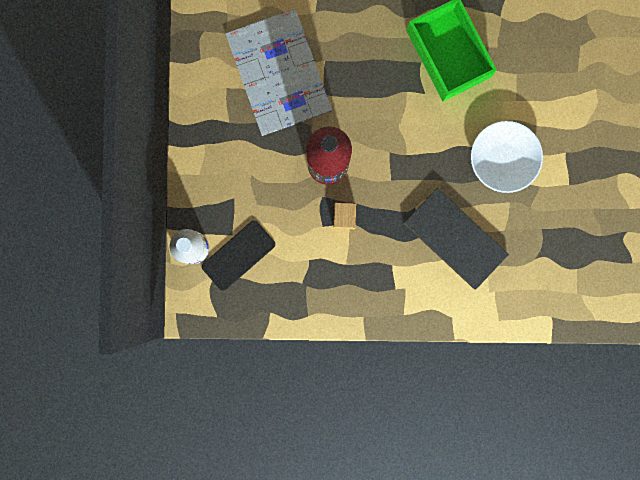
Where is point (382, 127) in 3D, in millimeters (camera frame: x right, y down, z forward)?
(135, -242, 2088)

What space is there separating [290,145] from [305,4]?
0.309 metres

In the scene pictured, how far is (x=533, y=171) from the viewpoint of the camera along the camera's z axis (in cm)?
205.5

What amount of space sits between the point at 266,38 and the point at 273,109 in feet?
0.507

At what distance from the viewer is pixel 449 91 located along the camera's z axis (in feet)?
6.625

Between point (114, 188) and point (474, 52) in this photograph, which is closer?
point (114, 188)

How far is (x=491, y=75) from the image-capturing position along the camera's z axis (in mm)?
2058

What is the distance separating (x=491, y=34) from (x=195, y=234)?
2.529 feet

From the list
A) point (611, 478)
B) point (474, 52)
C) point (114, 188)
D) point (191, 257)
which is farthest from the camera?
point (611, 478)

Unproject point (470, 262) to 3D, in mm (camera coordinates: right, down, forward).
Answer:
(318, 48, 2048)

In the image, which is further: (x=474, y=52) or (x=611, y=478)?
(x=611, y=478)

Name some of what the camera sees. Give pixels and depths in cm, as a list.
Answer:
- box [456,239]: 205.1 cm
- bowl [506,156]: 208.1 cm

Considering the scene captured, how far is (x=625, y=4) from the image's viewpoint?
2.101 meters

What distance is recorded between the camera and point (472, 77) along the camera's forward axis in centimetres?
209.0

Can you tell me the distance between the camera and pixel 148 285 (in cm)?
209.9

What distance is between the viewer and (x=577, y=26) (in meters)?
2.099

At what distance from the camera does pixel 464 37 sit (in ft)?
6.871

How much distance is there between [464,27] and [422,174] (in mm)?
327
